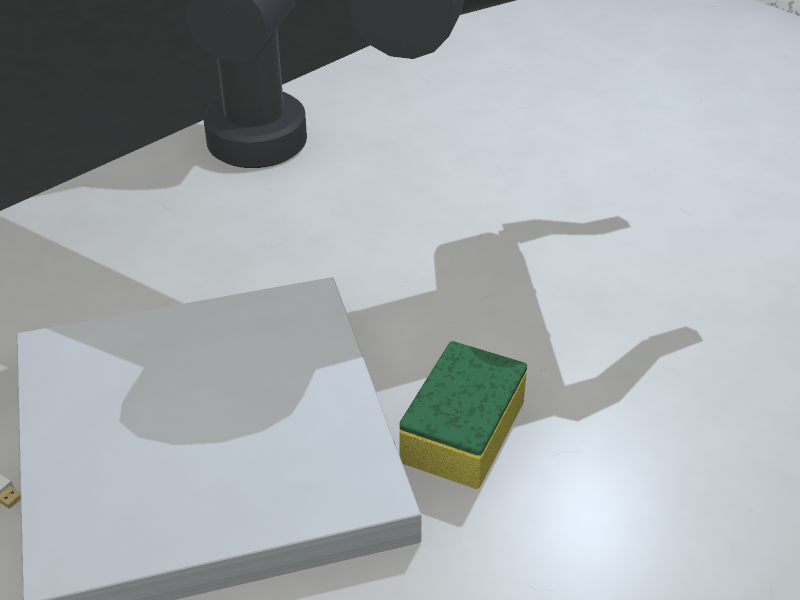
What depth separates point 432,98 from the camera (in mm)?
1133

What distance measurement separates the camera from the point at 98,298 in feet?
2.932

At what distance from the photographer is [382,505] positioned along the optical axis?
2.277ft

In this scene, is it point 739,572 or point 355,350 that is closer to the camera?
point 739,572

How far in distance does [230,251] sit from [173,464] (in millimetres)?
265

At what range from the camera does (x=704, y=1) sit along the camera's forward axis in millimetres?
1300

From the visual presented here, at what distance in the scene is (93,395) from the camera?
2.523 feet

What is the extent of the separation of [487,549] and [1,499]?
32.0cm

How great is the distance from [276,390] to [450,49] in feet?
1.882

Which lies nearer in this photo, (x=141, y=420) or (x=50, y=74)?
(x=141, y=420)

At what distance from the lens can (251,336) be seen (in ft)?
2.673

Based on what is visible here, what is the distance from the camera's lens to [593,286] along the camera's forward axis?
90.2 centimetres

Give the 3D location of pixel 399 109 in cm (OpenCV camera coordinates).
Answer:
(-0.1, -19.3, 111.6)

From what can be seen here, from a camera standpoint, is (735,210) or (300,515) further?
(735,210)

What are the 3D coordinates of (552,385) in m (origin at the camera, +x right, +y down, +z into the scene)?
(0.113, 0.063, 0.816)

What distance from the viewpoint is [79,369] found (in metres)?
0.789

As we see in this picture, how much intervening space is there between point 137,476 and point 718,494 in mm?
383
